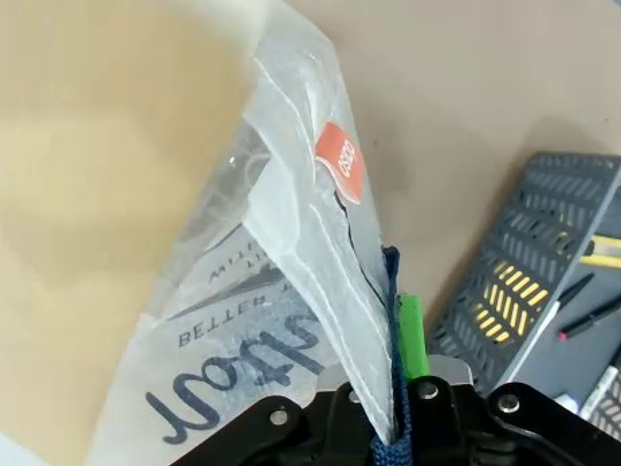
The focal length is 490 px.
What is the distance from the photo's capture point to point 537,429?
84 mm

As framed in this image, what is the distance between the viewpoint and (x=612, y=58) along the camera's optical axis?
0.34 metres

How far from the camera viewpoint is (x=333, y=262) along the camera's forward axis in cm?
10.3

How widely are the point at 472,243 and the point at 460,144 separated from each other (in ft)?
0.26

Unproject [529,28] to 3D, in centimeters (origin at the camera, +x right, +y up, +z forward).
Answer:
(17.2, 16.2, 33.5)

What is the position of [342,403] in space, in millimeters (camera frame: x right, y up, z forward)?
(7, -37, 102)

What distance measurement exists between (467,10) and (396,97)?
3.56 inches

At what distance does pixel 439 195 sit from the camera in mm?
362

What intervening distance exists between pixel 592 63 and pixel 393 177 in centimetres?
20.1

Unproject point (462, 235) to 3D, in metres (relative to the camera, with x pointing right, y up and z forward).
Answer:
(0.119, -0.002, 0.371)

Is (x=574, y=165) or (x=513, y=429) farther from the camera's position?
(x=574, y=165)

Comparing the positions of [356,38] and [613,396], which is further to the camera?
[613,396]

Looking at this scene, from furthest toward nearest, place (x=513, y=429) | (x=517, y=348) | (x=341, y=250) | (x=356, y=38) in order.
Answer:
1. (x=356, y=38)
2. (x=517, y=348)
3. (x=341, y=250)
4. (x=513, y=429)

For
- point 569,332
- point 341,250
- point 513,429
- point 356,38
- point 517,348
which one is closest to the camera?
point 513,429

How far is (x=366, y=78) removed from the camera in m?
0.34

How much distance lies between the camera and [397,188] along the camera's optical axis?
0.36 meters

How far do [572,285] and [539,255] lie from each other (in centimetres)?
14.0

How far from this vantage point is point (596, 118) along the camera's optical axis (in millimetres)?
354

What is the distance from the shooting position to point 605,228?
1.245 feet

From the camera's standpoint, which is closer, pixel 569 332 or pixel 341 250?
pixel 341 250

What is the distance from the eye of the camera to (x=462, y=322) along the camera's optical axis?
1.139ft

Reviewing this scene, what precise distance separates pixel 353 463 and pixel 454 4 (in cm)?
34.1

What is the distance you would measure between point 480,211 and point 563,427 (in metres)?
0.30
